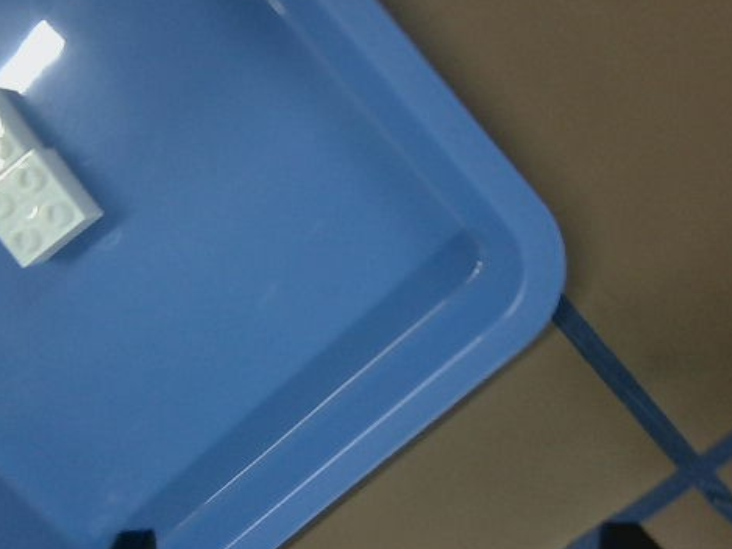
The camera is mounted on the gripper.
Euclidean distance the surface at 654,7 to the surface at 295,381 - 197 millimetres
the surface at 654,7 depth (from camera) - 273 millimetres
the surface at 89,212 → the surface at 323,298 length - 97 millimetres
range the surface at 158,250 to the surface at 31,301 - 58 millimetres
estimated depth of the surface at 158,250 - 287 millimetres
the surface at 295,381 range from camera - 297 millimetres
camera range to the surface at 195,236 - 286 millimetres
